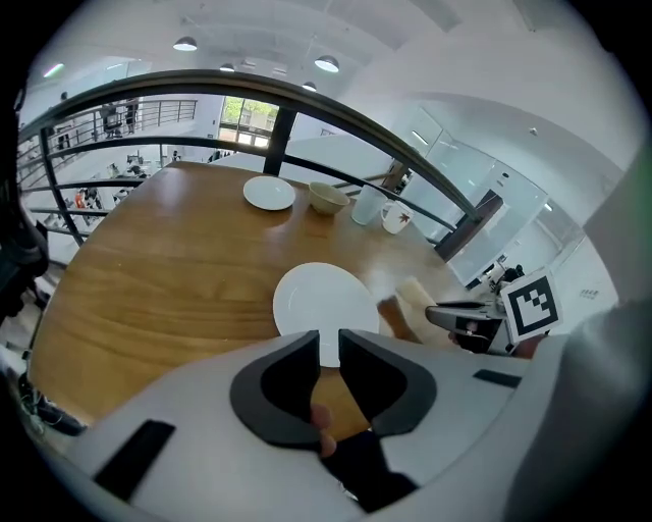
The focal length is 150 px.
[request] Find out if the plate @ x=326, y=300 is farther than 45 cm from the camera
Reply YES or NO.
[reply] NO
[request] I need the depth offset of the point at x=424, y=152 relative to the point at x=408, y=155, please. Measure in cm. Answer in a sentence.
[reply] My estimate is 233.9 cm.
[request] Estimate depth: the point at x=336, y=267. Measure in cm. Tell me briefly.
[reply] 25.8 cm or so.
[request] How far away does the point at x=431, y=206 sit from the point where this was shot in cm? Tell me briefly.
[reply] About 318.5 cm from the camera.
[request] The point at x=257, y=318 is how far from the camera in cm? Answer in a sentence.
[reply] I'd estimate 16.4 cm.
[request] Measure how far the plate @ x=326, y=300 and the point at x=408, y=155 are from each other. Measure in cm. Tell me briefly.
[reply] Roughly 67.5 cm.
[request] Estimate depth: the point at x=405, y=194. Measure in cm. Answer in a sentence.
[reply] The camera is 365.4 cm from the point at x=405, y=194.
